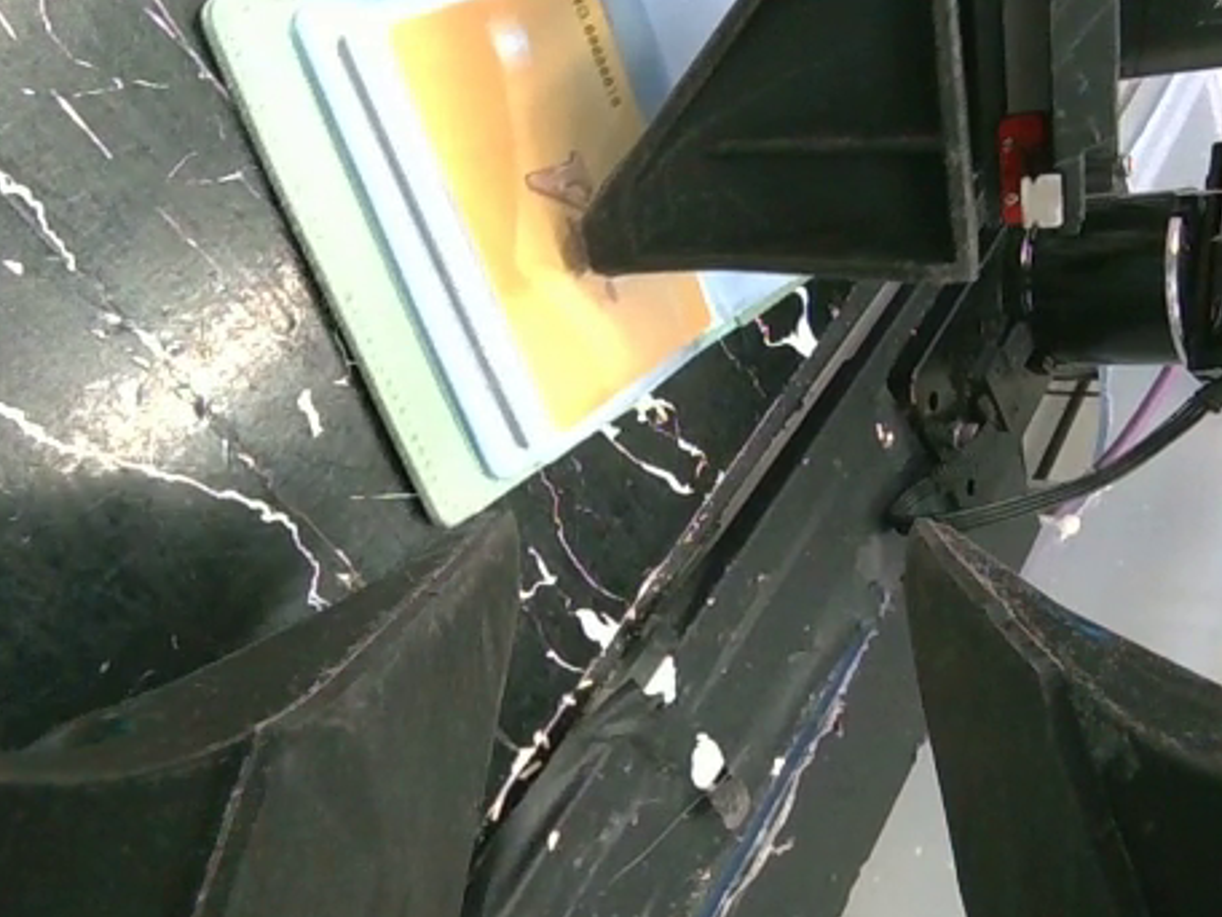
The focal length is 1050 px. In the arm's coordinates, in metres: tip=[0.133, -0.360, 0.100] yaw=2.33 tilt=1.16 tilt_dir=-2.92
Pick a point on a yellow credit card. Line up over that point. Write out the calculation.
Yellow credit card: pixel (513, 73)
Spot straight below the gripper: (381, 519)
Gap right in the picture ≈ 0.018 m
Gap up in the picture ≈ 0.089 m
Picture right, in the arm's axes = (cos(yaw), sin(yaw)) = (cos(2.33), sin(2.33)) = (-0.688, 0.725)
Picture up, in the arm's axes = (-sin(yaw), cos(yaw)) = (-0.725, -0.688)
Move = gap right × picture right + gap up × picture up = 0.018 × (-0.688, 0.725) + 0.089 × (-0.725, -0.688) = (-0.077, -0.048) m
Target = tip + move = (0.133, -0.360) + (-0.077, -0.048) = (0.056, -0.408) m
Length of the move = √((-0.077)² + (-0.048)²) = 0.091 m
Lined up before moving (within 0.02 m)? 0.091 ≥ 0.02, so no
